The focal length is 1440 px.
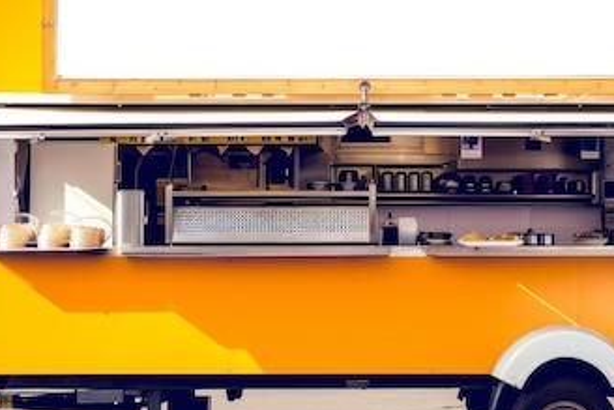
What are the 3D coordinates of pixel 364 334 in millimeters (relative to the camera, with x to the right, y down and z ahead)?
(407, 918, 10275)

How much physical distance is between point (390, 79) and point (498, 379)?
2245 mm

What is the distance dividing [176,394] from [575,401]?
113 inches

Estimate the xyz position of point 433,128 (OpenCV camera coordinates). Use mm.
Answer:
(850, -516, 9636)

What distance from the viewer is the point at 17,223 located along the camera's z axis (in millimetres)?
10475

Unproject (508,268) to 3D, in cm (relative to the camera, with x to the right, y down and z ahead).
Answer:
(144, 45, 1024)

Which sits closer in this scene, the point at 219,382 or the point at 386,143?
the point at 219,382

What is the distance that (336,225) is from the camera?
10448 mm

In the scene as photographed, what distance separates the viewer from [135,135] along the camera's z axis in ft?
32.5

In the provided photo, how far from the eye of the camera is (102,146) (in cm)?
1082

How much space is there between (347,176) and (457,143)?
1138 millimetres

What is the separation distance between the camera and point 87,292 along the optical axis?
1035cm

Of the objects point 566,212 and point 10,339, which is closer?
point 10,339

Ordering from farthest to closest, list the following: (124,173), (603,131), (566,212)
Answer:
(566,212) > (124,173) > (603,131)

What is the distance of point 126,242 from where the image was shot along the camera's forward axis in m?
10.4

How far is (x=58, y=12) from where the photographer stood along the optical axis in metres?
10.3

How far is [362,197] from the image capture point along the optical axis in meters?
10.8

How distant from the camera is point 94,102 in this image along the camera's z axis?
34.4 ft

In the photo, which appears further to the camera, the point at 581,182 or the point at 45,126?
the point at 581,182

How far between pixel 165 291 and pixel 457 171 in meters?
4.69

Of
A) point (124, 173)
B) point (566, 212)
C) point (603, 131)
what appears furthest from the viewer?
point (566, 212)

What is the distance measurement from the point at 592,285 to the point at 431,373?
4.29 ft

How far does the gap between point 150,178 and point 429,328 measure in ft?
9.92
